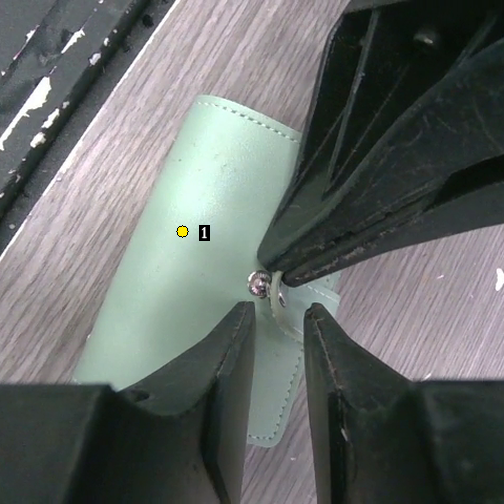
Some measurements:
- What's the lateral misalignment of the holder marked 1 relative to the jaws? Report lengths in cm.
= left: 3.1
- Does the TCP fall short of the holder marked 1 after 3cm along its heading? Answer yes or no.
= no
